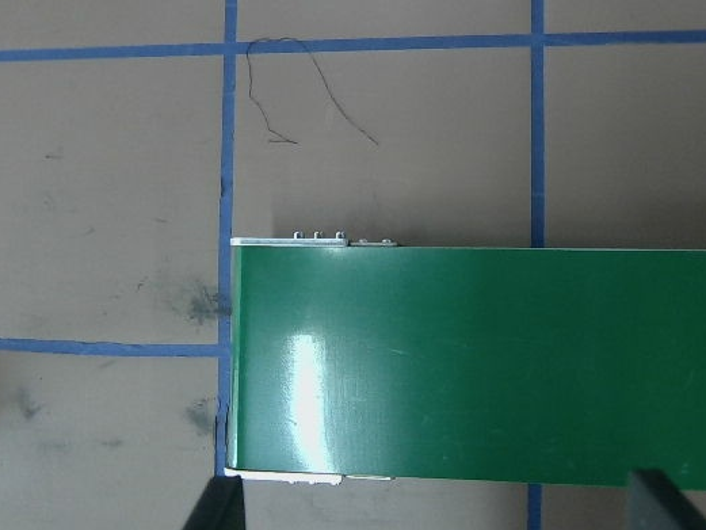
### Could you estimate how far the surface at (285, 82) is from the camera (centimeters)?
50.1cm

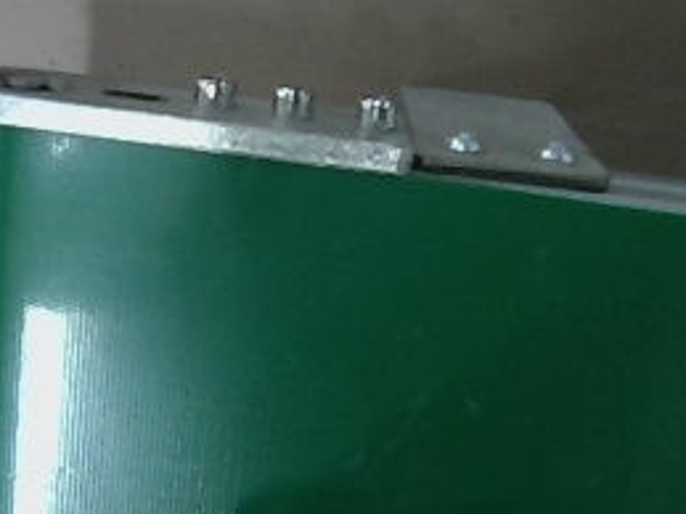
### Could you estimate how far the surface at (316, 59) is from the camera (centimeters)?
27.7cm

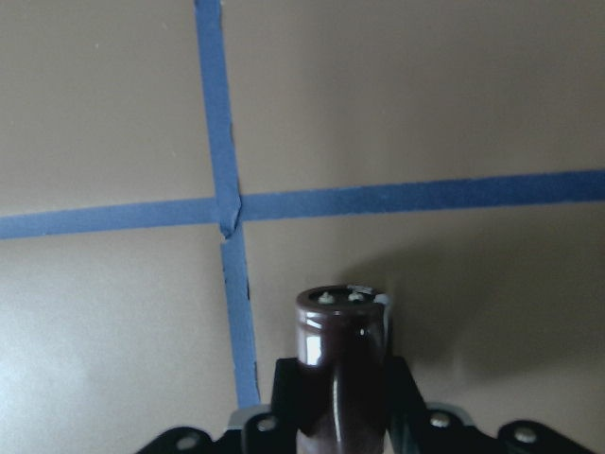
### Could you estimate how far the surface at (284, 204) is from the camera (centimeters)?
16.0cm

